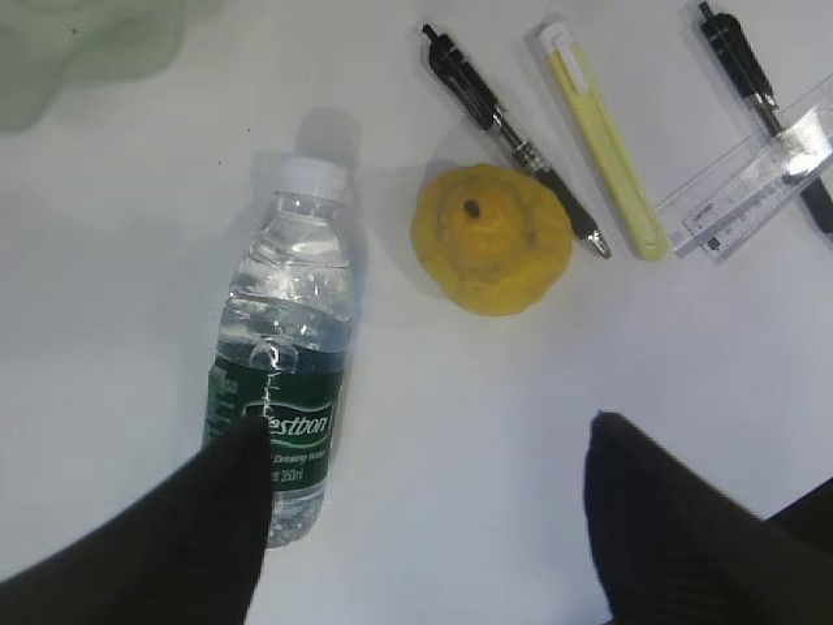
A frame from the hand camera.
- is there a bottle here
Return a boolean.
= True
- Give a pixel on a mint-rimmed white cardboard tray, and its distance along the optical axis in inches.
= Not in this picture.
